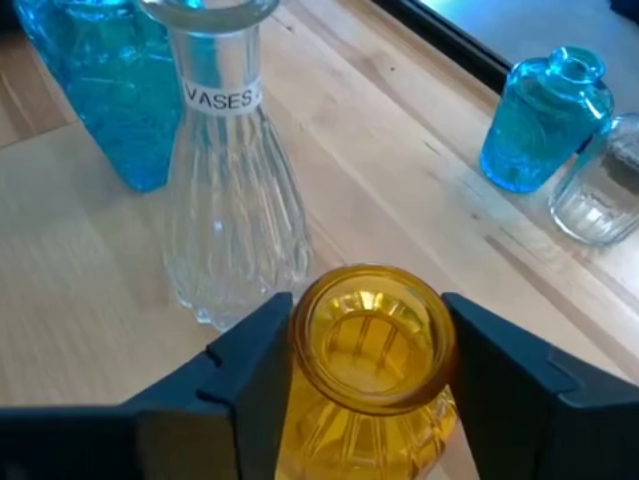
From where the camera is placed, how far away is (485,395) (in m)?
0.079

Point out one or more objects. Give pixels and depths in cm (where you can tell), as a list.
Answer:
- clear vase [229, 187]
- amber vase [372, 354]: 10.4 cm

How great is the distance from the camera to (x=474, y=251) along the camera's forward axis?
0.983ft

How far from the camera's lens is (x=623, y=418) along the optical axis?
4.7 cm

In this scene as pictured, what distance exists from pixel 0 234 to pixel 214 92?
0.179m

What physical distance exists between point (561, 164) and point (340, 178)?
0.163 m

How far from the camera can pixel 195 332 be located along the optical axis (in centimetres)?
20.5

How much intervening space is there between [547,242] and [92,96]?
29.7cm

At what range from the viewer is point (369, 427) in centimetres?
9.8

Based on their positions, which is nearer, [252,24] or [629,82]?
[252,24]

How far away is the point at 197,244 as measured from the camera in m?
0.156

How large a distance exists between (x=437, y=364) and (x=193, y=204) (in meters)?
0.095

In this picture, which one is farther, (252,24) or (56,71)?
(56,71)

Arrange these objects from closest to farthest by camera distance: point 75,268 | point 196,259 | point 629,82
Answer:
point 196,259 → point 75,268 → point 629,82

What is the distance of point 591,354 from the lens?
26.4 centimetres

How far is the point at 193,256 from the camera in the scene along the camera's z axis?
16.3 centimetres

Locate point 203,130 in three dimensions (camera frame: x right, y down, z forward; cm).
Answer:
(-3.4, -3.2, 12.7)

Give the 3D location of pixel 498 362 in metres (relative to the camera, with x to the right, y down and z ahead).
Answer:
(0.031, 0.021, 0.073)
